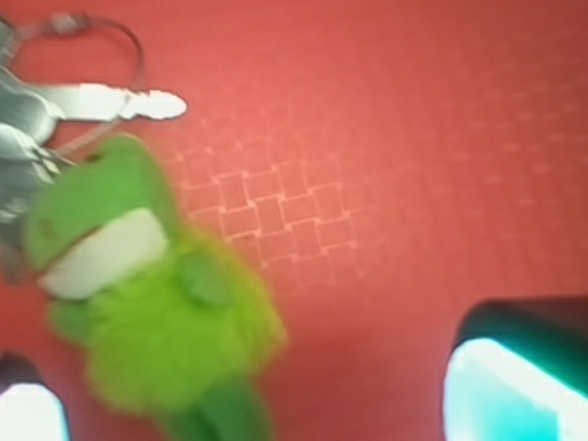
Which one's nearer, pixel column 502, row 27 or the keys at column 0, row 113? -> the keys at column 0, row 113
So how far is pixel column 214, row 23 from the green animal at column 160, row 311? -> 3 inches
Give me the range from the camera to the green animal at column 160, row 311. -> 4 inches
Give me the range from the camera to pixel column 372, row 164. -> 6 inches
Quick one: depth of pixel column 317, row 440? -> 5 inches
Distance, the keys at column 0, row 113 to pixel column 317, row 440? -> 5 inches
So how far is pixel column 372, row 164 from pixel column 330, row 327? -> 2 inches
